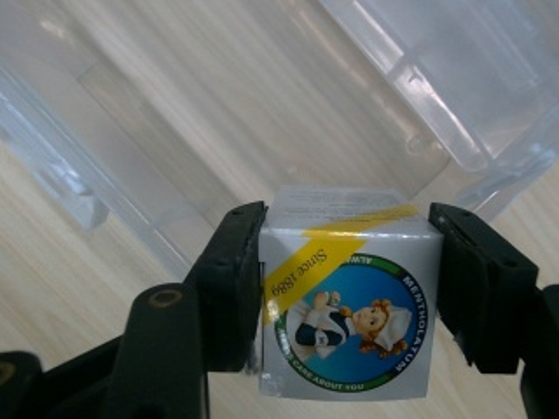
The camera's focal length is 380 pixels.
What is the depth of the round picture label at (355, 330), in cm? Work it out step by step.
True size: about 3.4 cm
Opposite edges: (301, 376), (416, 281)
Size in pixels = sqrt((416 - 301)^2 + (376 - 281)^2) = 149 px
Depth = focal length * true size / size in pixels = 380 * 3.4 / 149 = 8.7 cm
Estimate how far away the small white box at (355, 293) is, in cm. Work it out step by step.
True size: about 3.8 cm
Opposite edges: (264, 293), (435, 293)
Size in pixels = 435 - 264 = 171 px
Depth = focal length * true size / size in pixels = 380 * 3.8 / 171 = 8.4 cm
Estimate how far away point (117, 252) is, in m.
0.258
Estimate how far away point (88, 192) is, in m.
0.163
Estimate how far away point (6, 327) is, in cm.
25.5
